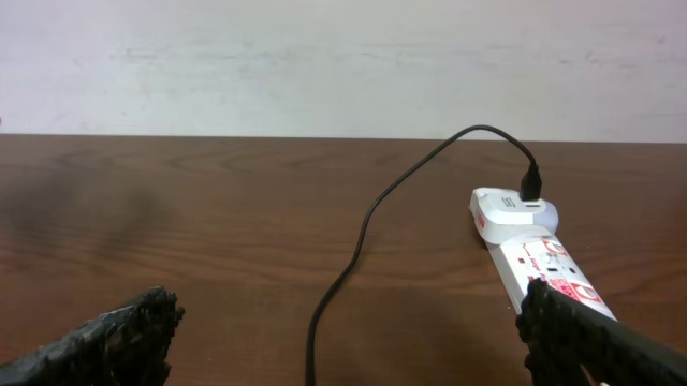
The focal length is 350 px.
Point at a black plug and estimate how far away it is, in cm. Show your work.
Position in the image: (530, 187)
Edges: (528, 200), (534, 164)
Span in pixels = √((534 − 528)² + (200 − 164)²) = 36 px
Real span ≈ 3.5 cm
Distance from the camera = focal length × real span ÷ span in pixels = 350 × 3.5 ÷ 36 = 34.0 cm
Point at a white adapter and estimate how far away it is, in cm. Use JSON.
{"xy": [516, 224], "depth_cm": 32.0}
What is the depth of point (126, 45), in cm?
56.5
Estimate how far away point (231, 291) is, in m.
0.320
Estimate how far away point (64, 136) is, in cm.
67.1
